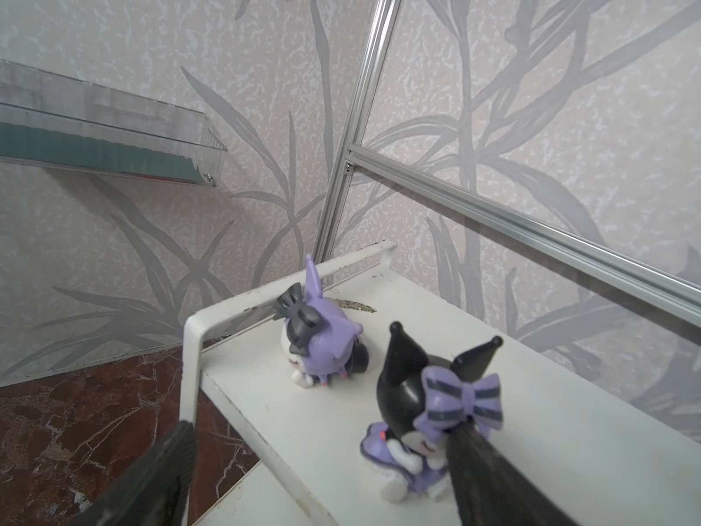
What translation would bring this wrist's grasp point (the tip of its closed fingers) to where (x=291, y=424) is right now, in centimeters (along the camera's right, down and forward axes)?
(-1.4, 1.3, 2.9)

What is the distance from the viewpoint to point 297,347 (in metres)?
0.123

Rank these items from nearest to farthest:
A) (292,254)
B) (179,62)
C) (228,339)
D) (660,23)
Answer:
1. (228,339)
2. (660,23)
3. (179,62)
4. (292,254)

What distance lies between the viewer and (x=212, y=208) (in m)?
0.534

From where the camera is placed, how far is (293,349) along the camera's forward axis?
123 mm

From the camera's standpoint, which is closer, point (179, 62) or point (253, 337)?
point (253, 337)

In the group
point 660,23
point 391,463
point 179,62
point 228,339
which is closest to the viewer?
point 391,463

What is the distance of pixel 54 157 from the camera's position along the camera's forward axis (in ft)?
0.926

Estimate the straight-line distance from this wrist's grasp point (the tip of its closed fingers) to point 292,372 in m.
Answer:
0.047

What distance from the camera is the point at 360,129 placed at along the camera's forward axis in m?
0.623

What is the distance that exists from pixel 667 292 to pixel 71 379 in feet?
2.540

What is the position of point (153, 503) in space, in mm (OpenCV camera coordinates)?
(-48, 55, 66)

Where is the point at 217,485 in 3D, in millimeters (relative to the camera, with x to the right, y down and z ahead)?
(-180, 281, 379)

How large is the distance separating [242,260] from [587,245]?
0.567 metres

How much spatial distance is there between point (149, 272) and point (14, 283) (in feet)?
0.583

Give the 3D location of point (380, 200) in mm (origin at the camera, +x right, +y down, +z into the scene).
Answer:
(59, -121, 621)

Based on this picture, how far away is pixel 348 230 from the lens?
2.276 ft

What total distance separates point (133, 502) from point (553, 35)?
55.7cm

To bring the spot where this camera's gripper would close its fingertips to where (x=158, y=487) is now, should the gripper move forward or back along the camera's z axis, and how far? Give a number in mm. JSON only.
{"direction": "back", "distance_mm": 25}

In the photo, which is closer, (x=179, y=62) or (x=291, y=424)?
(x=291, y=424)

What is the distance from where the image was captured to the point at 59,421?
37.0 cm

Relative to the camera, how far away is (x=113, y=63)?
0.358 meters

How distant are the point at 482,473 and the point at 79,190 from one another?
55.4cm

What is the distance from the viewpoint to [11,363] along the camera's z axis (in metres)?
0.426

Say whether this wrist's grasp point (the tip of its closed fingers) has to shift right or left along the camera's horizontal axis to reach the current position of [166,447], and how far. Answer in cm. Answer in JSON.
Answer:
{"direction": "left", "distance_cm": 3.8}

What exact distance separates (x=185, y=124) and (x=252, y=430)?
47.4cm

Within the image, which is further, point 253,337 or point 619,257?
point 619,257
